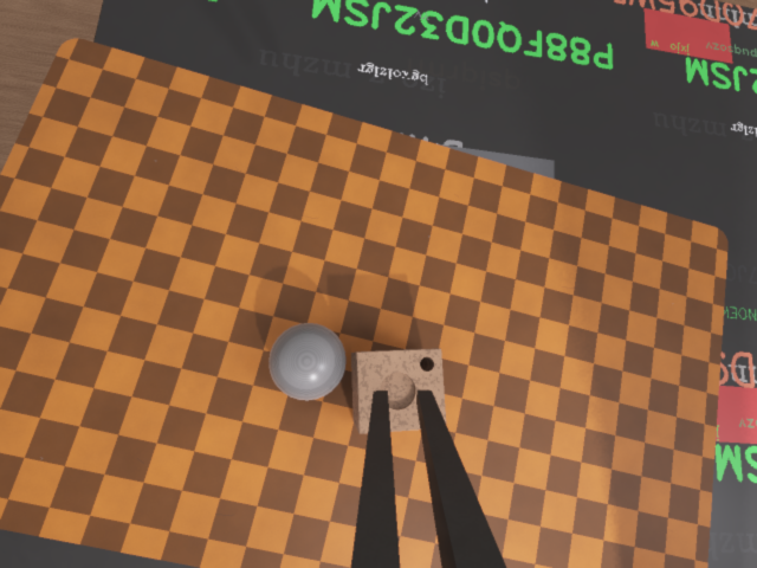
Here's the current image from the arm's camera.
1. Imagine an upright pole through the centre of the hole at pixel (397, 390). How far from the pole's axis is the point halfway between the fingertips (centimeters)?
roughly 2.3 cm
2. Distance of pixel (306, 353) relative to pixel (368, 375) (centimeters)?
roughly 4.5 cm
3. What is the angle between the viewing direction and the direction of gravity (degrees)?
roughly 13°
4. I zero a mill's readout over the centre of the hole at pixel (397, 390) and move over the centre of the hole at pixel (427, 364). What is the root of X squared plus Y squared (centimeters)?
roughly 2.8 cm
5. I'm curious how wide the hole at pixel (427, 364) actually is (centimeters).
roughly 1.0 cm
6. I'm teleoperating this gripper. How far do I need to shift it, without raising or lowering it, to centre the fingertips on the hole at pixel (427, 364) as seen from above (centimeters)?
roughly 4.4 cm
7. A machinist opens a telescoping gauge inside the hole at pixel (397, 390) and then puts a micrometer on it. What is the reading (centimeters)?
roughly 2.5 cm
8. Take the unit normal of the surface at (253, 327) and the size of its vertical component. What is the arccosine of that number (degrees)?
roughly 0°
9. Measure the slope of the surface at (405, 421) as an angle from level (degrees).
roughly 0°
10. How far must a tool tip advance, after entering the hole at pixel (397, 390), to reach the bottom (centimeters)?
roughly 0.5 cm
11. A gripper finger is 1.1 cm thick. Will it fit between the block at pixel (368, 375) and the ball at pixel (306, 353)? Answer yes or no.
no
